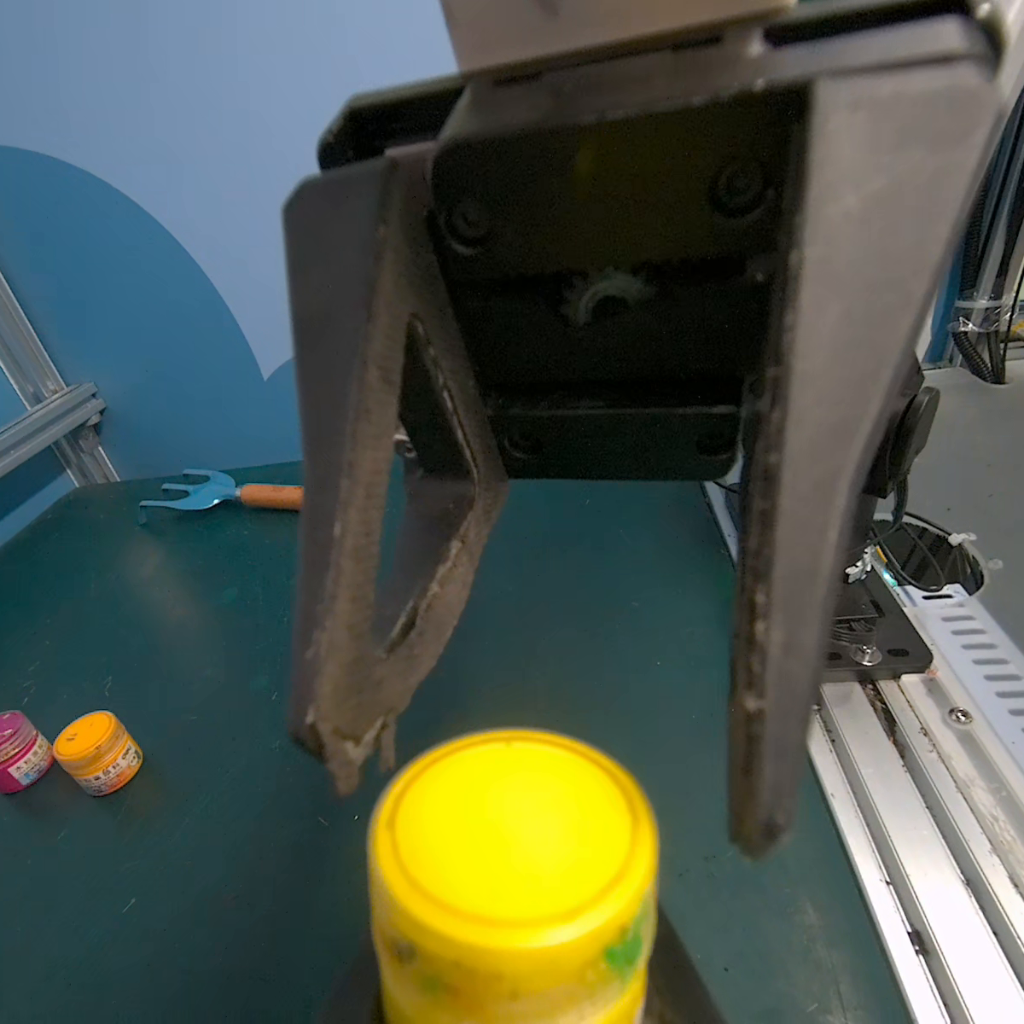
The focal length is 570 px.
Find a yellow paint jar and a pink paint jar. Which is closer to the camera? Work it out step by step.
Yellow paint jar: pixel (514, 829), depth ≈ 6.6 cm
Pink paint jar: pixel (2, 748), depth ≈ 32.3 cm
Depths: 6.6 < 32.3
Closer to the camera: yellow paint jar
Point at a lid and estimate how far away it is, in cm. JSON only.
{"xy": [87, 741], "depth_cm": 31.2}
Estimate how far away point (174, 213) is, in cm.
53.7
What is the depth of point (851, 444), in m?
0.07
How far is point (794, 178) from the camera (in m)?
0.07
